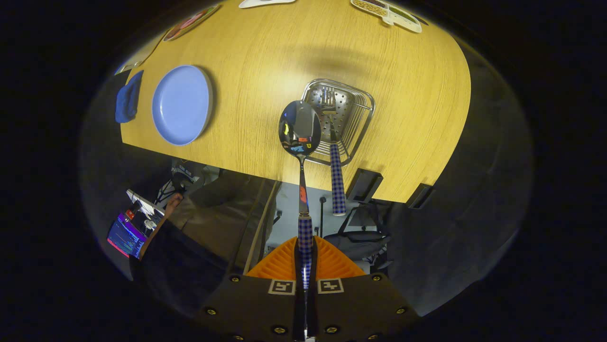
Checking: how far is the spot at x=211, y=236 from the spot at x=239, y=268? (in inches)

4.4

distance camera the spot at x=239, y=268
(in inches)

10.1

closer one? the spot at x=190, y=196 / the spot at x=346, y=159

spot at x=346, y=159

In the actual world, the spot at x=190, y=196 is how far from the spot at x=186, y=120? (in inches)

12.3

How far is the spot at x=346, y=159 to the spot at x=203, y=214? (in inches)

15.8

